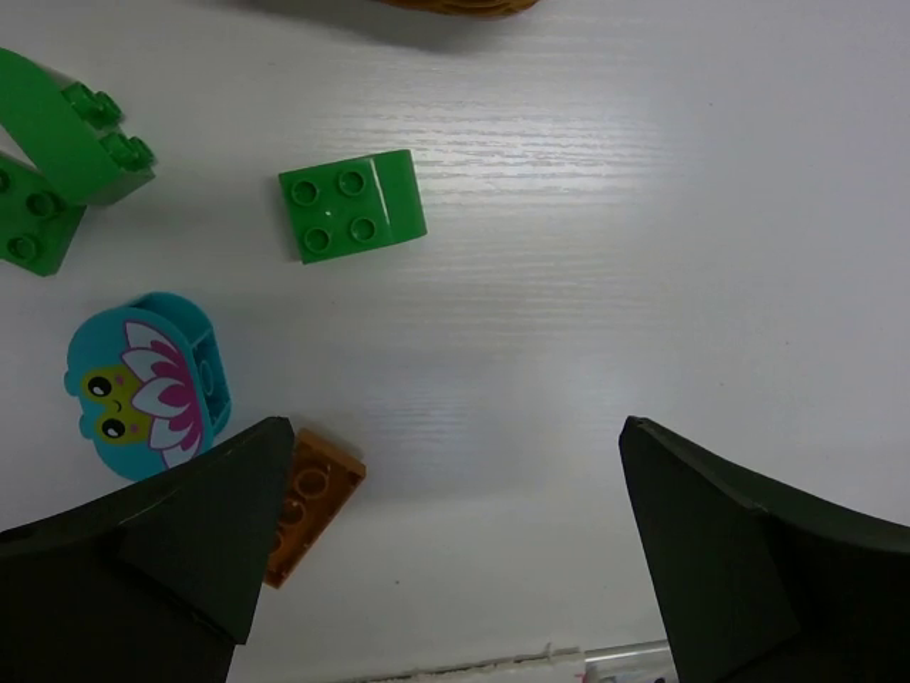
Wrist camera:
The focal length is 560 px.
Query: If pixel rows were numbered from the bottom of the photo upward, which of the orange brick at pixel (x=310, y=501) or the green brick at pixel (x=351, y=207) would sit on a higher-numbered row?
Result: the green brick
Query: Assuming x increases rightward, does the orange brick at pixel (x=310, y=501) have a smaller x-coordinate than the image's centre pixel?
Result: yes
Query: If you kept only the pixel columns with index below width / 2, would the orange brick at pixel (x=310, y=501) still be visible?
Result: yes
